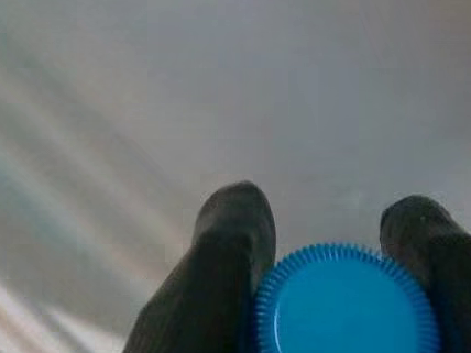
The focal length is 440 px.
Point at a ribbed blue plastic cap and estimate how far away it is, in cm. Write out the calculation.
Pixel: (347, 344)
Endpoints: (258, 349), (439, 349)
Size in the image = 439 - 258 = 181 px
Physical size ≈ 2.7 cm
Depth = focal length * physical size / size in the image = 440 * 2.7 / 181 = 6.6 cm
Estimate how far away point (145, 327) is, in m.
0.059
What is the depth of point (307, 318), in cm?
6.6
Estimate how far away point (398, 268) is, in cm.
7.0
